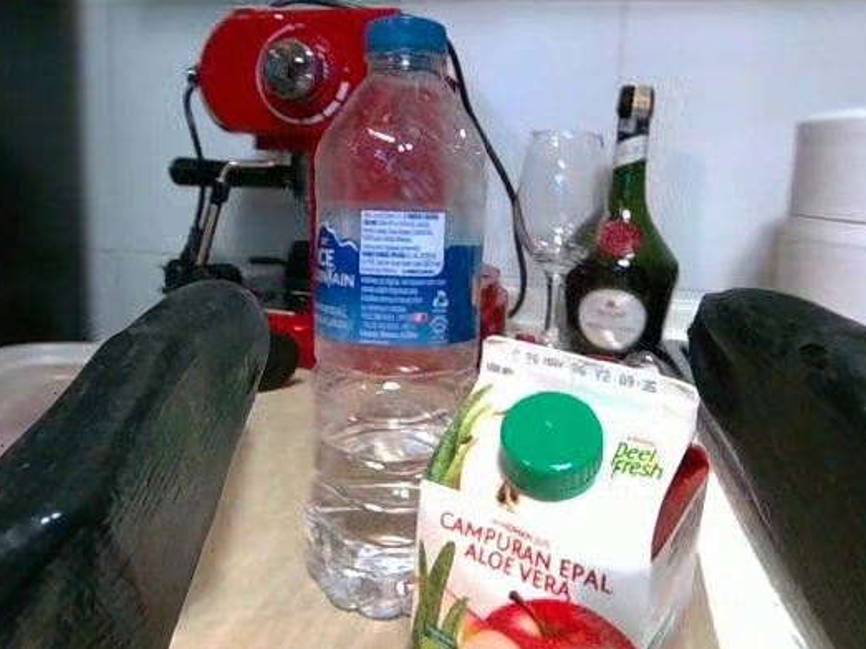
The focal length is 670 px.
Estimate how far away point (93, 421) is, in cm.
6.1
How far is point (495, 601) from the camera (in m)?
0.16
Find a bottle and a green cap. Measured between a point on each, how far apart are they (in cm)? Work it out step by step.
Bottle: pixel (403, 158), depth: about 21.8 cm
Green cap: pixel (550, 431), depth: about 17.1 cm
Gap across the image: about 8.6 cm
Depth gap = 21.8 - 17.1 = 4.7 cm
Distance = sqrt(gap across the image^2 + depth gap^2) = sqrt(8.6^2 + 4.7^2) = 9.8 cm
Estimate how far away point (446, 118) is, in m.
0.23
